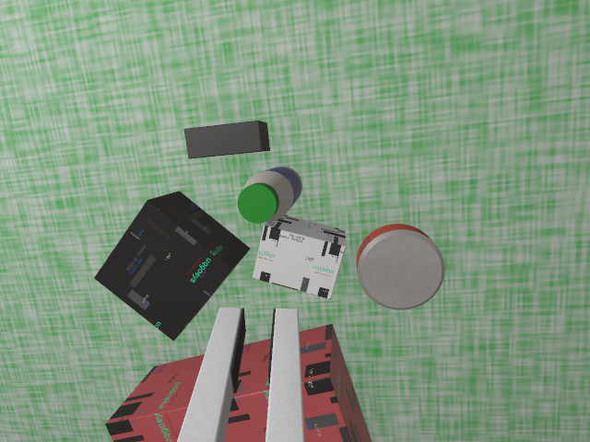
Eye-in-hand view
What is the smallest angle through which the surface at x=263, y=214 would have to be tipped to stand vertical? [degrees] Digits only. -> 90
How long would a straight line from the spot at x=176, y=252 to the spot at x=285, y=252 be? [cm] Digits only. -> 10.5
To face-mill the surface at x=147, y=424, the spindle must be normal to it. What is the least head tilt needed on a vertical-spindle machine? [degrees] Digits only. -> 0
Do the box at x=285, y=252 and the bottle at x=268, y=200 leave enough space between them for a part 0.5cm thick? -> Yep
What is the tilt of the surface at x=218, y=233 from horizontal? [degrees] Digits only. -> 90
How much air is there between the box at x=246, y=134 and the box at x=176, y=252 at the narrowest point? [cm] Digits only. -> 4.8
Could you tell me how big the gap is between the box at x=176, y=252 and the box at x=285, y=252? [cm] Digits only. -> 2.0
